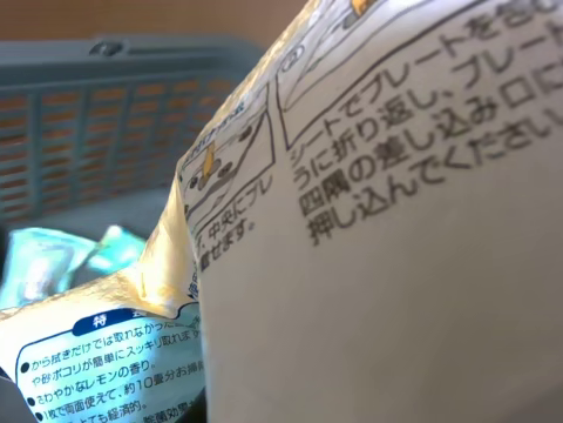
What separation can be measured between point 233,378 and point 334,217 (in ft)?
0.104

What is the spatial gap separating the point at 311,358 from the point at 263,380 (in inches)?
0.42

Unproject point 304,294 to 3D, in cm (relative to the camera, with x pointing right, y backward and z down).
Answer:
(0.4, -6.3, 1.4)

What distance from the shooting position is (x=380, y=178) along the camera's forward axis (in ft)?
0.188

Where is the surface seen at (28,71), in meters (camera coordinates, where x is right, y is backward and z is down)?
(-0.168, -0.247, -0.093)

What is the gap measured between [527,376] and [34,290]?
43.1cm

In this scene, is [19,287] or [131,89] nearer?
[131,89]

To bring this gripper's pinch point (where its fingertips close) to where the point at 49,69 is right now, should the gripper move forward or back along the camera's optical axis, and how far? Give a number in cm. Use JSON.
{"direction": "forward", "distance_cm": 16.0}

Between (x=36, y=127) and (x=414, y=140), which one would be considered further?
(x=36, y=127)

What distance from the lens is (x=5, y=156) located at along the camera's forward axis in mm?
304

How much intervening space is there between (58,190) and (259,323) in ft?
1.316

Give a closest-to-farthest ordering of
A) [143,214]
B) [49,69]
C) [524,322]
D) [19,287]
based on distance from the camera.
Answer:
[524,322], [49,69], [19,287], [143,214]

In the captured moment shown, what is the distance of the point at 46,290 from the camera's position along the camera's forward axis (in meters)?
0.381

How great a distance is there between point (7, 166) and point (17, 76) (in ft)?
0.344

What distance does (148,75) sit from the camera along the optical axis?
1.026 ft

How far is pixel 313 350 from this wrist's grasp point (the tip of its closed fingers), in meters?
0.037

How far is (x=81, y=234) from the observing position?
0.444 meters

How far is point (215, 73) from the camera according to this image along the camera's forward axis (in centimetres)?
35.5

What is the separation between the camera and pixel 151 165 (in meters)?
0.453

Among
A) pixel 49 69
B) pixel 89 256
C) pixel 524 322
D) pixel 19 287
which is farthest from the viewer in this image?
pixel 89 256

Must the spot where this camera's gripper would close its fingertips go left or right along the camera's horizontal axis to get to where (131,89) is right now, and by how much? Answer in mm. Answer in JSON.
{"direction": "left", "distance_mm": 122}

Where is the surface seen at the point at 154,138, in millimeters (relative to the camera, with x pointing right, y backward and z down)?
(-136, -403, -78)

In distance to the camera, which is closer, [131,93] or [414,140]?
[414,140]

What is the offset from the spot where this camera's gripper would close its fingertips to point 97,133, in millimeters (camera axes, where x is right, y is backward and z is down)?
(-165, -248, -105)

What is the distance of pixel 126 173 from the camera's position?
1.437ft

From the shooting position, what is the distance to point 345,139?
0.061m
